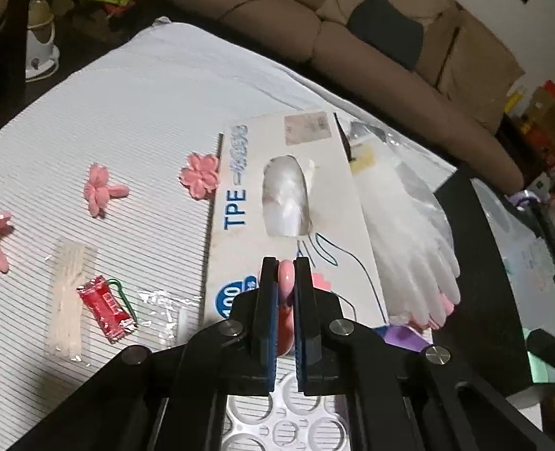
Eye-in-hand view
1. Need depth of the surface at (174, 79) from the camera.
roughly 39.2 cm
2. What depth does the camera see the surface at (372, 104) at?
roughly 101.8 cm
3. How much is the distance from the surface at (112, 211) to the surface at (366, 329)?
roughly 24.0 cm
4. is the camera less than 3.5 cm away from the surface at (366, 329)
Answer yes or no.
no
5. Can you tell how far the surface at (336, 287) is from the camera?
roughly 21.9 cm
